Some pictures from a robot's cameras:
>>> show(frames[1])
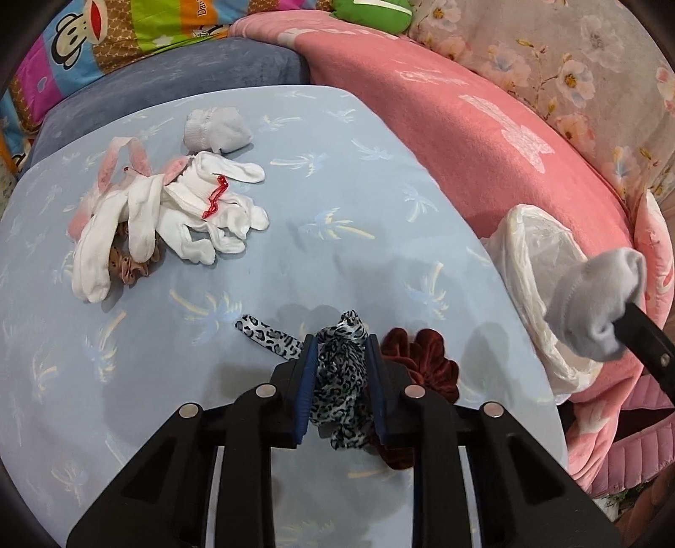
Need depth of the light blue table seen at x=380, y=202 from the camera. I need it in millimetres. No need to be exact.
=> 226 millimeters
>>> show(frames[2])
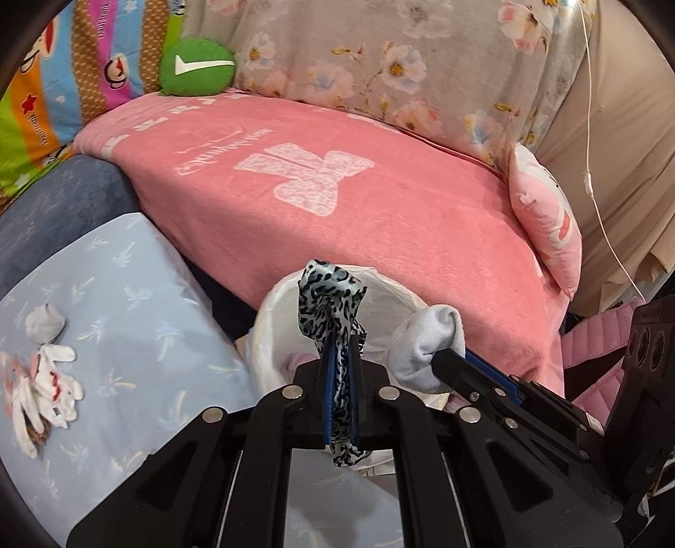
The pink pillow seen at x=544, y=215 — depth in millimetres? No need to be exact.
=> 456 millimeters
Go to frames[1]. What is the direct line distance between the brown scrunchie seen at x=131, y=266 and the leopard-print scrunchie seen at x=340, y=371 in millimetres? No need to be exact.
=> 153 millimeters
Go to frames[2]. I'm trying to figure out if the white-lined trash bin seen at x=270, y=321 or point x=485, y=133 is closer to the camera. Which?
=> the white-lined trash bin seen at x=270, y=321
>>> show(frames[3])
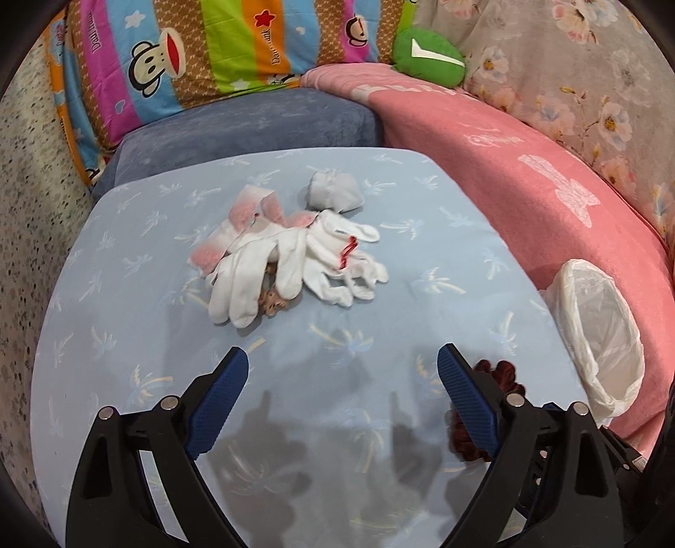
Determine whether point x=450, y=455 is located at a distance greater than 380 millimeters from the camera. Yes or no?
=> no
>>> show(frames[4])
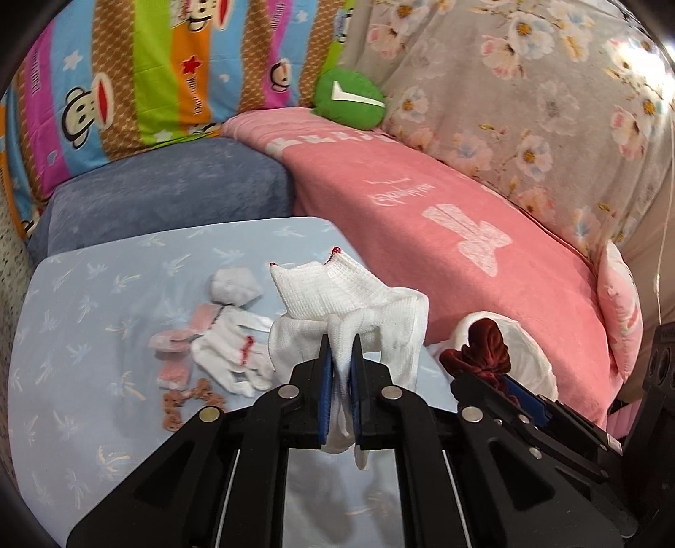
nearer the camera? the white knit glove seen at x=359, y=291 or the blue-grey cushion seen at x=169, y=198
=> the white knit glove
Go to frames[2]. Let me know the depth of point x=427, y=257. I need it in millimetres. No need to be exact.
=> 384 millimeters
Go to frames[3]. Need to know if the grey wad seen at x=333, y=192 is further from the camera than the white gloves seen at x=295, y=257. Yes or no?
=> yes
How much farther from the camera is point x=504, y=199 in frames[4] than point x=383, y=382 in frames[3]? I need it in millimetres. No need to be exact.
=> 695 millimeters
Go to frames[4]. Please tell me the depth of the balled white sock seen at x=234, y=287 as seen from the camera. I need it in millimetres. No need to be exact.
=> 290 millimeters
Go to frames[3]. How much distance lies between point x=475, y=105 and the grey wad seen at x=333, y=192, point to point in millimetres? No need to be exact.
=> 827 millimeters
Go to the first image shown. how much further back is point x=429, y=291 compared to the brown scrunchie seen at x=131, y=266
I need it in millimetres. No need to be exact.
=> 59 millimeters
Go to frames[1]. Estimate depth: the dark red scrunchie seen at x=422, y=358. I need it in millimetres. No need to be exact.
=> 144 millimeters
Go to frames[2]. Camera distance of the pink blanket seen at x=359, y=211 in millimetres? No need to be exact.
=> 416 millimeters
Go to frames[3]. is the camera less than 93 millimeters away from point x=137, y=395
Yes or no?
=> no
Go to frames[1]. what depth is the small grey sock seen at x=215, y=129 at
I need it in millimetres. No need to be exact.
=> 179 millimeters
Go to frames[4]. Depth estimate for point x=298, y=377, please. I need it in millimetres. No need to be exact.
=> 87 millimeters
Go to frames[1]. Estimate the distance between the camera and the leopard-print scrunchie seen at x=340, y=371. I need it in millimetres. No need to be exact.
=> 127 millimeters
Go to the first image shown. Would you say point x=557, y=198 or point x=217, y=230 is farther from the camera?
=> point x=557, y=198
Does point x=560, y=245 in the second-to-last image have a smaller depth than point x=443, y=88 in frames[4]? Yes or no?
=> yes
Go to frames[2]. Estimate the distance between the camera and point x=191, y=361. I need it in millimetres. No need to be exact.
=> 235 millimeters
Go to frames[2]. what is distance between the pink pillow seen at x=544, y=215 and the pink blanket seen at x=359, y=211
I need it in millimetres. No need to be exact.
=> 444 millimeters
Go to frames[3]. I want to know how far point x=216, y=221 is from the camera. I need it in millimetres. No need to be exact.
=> 280 millimeters
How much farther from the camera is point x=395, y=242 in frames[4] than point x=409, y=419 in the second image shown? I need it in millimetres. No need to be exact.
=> 463 millimeters
